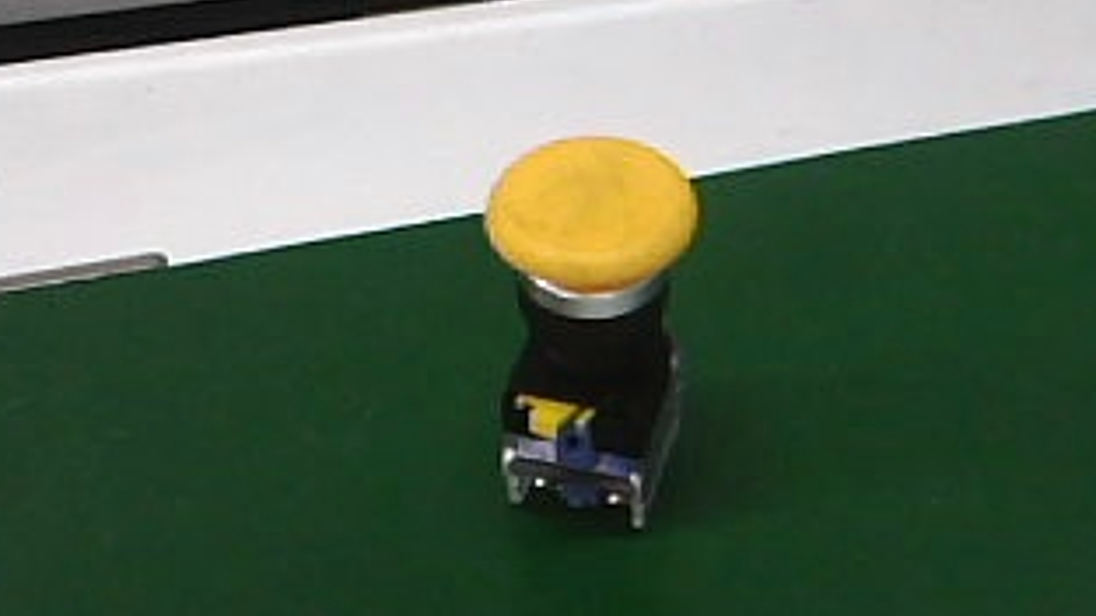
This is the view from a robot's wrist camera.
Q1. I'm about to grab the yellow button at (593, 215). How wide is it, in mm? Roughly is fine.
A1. 36 millimetres

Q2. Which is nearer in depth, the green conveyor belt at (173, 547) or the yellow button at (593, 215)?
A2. The yellow button

